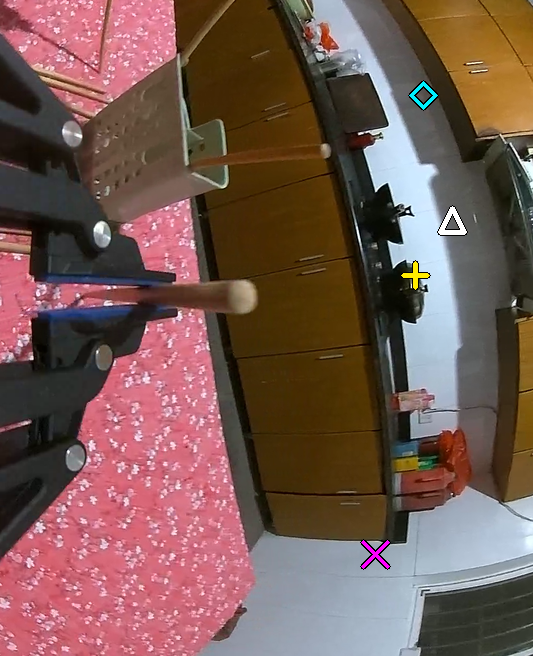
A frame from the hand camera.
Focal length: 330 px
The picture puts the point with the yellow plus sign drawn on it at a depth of 1.5 meters.
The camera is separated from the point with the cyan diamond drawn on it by 1.5 meters.
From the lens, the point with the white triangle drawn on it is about 1.6 meters away.
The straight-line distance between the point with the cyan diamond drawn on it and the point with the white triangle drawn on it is 0.8 meters.
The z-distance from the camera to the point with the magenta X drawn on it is 1.4 meters.
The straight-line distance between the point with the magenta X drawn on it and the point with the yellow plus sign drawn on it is 1.5 meters.
